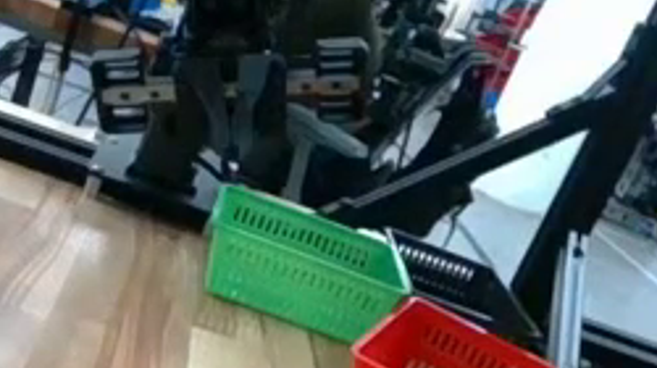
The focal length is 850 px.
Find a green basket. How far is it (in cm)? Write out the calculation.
Position in the image: (314, 272)
Endpoints: (214, 235), (399, 302)
Apparent span = sqrt((399 - 214)**2 + (302 - 235)**2) = 197 px
Real span ~ 14.8 cm
Depth = focal length * real span / apparent span = 850 * 14.8 / 197 = 63.9 cm
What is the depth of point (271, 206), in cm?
71.0
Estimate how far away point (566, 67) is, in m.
3.867
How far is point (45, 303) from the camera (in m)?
0.545
